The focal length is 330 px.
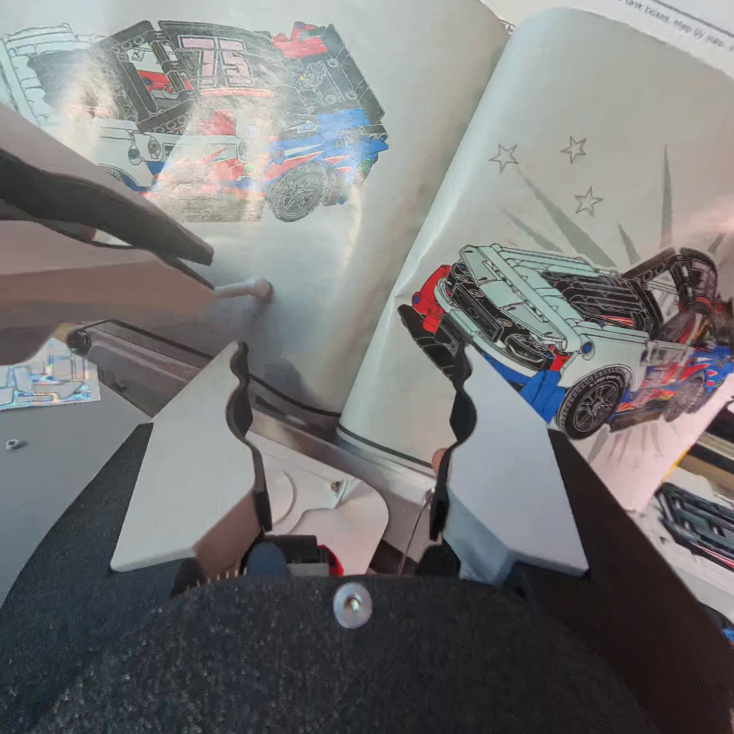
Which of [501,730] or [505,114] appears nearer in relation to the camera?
[501,730]

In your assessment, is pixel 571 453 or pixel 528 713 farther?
pixel 571 453

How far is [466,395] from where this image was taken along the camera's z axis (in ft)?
0.332

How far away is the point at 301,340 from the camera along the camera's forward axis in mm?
159

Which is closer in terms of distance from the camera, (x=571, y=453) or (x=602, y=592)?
(x=602, y=592)

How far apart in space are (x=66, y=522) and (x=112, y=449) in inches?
11.13

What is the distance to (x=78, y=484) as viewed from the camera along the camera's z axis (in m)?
0.254

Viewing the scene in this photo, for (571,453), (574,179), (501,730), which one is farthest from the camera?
(574,179)

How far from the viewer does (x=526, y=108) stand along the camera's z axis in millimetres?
129

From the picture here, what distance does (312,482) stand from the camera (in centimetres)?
32.6

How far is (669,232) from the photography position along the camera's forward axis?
0.133m

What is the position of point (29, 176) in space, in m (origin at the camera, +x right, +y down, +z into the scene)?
(-0.090, -0.051, 0.087)

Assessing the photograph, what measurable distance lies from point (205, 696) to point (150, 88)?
0.226m

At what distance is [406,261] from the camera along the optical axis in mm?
148

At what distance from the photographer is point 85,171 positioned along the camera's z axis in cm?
9.5

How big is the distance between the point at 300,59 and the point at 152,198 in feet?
0.308

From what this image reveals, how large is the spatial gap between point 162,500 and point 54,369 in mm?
375

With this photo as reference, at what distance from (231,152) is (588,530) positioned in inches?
7.59

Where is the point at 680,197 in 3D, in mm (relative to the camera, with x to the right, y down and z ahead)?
(116, -63, 130)

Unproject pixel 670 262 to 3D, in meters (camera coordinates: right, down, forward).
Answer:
(0.118, -0.041, 0.136)

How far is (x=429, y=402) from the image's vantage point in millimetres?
147

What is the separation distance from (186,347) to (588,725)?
0.180m

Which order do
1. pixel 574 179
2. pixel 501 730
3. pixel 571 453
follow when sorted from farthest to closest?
pixel 574 179 > pixel 571 453 > pixel 501 730
